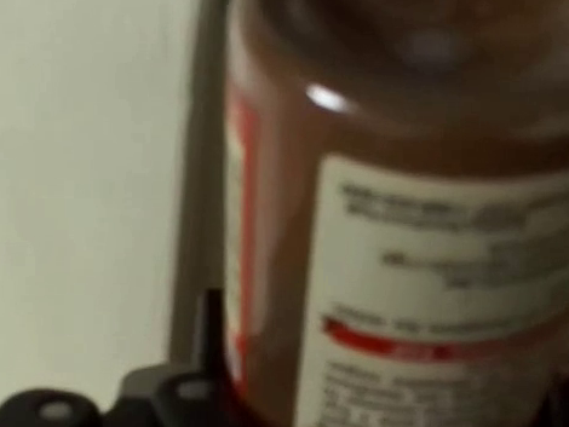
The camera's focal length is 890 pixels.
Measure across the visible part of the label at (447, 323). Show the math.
Real size ≈ 3.2 cm
Endpoints: (306, 309), (564, 335)
Apparent size = √((564 − 306)² + (335 − 309)²) = 259 px
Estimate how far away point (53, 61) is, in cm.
18.9
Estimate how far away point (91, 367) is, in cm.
20.0
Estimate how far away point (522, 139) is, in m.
0.086
